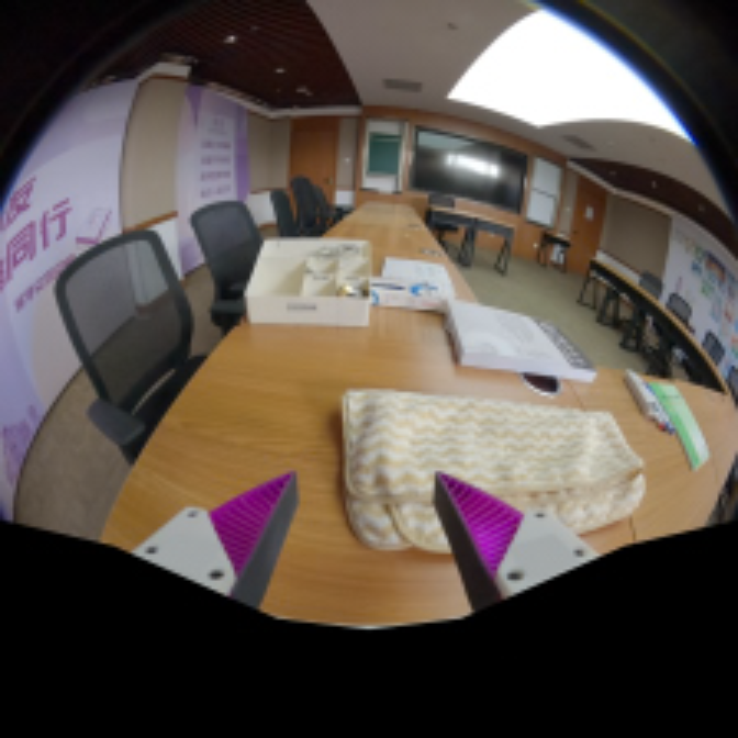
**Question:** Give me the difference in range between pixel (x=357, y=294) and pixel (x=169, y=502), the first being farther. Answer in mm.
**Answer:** 283

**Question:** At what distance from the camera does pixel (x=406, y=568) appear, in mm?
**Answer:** 188

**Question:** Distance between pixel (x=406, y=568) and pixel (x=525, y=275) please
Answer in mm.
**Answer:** 4848

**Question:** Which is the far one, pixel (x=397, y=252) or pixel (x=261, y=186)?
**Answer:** pixel (x=261, y=186)

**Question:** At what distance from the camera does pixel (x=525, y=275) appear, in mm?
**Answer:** 4001

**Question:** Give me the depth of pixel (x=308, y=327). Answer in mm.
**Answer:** 477

